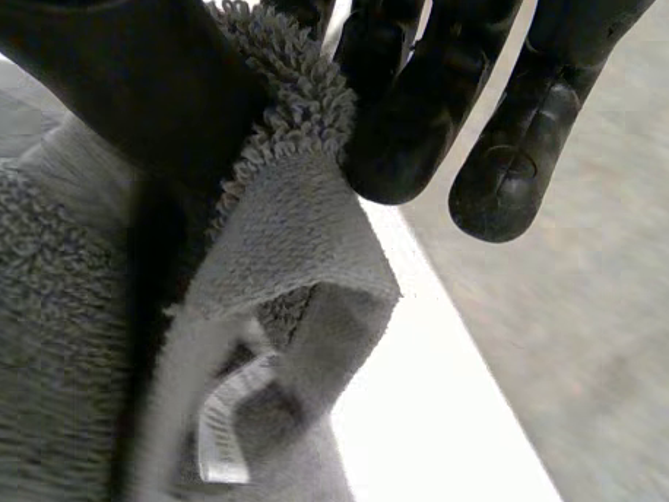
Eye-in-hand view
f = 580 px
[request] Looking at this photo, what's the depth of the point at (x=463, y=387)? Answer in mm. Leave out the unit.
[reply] 542
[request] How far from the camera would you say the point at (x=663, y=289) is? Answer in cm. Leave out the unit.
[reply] 55
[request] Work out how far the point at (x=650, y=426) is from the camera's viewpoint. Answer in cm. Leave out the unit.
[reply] 53
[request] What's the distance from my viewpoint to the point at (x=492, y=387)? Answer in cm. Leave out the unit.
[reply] 60
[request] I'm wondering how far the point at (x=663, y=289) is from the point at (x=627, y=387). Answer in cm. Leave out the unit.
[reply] 10
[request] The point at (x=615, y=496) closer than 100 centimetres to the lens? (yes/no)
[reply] Yes.
